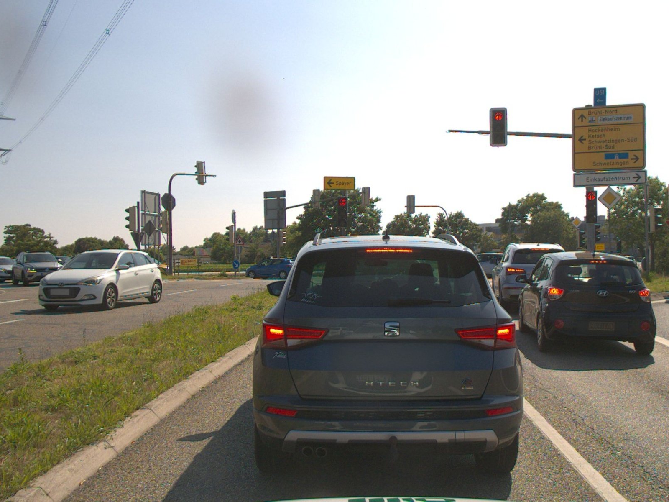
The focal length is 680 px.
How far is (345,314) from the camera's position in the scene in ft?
13.1

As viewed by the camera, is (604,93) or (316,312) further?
(604,93)

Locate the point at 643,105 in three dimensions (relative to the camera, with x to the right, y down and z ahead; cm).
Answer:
(1099, -493, 2348)

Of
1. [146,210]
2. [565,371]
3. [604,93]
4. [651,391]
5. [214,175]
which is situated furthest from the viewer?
[214,175]

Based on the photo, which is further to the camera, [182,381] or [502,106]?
[502,106]

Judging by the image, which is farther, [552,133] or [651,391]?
[552,133]

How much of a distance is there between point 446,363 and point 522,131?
2248 centimetres

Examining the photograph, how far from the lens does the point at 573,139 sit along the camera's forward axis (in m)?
24.4

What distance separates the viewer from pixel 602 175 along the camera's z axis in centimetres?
2399

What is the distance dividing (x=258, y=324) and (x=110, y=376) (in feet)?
16.7

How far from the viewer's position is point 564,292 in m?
9.94

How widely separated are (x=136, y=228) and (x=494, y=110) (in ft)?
59.1

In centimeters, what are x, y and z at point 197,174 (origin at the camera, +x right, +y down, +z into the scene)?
(-800, -424, 3984)

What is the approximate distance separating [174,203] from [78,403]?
106 ft

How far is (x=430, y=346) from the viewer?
392 centimetres

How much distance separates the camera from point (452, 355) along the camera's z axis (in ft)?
13.1

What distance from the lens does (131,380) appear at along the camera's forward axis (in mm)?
7123

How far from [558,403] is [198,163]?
119 ft

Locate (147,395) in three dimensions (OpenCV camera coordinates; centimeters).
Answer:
(-176, 130, 647)

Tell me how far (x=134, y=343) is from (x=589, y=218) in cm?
4367

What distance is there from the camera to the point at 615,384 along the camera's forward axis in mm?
7605

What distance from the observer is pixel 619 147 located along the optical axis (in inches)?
935

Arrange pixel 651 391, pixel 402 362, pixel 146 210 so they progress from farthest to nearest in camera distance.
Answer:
pixel 146 210 > pixel 651 391 > pixel 402 362
